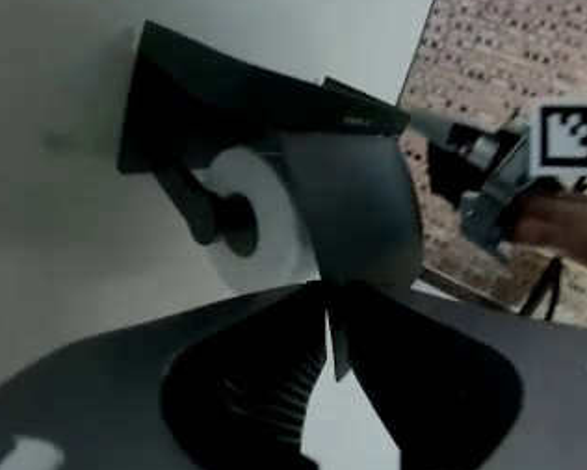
Please tell me the depth of the wall holder at (214, 90) as seen from the camera. [inches] Answer in JSON.
Answer:
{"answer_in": 3.5}
Pixel (459, 38) or pixel (205, 32), farther from camera? Answer in JSON.
Answer:
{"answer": "pixel (459, 38)"}
From the camera's point of view, which is nearer: pixel (478, 51) or pixel (480, 168)? Answer in JSON.
Answer:
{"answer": "pixel (480, 168)"}
For this image, is the camera closer to pixel (368, 51) or not, when compared with pixel (413, 147)? Answer in JSON.
Answer:
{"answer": true}
Tell me the distance between the camera and pixel (474, 259). [inches] Answer in JSON.
Answer:
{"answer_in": 72.4}
I'm wondering how far the wall holder at (214, 90) is from pixel (205, 32). [inches] Answer in JSON.
Answer:
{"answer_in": 4.2}
Give me the direct distance from pixel (480, 168) to pixel (478, 51). [inches] Answer in JSON.
Answer:
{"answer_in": 80.3}
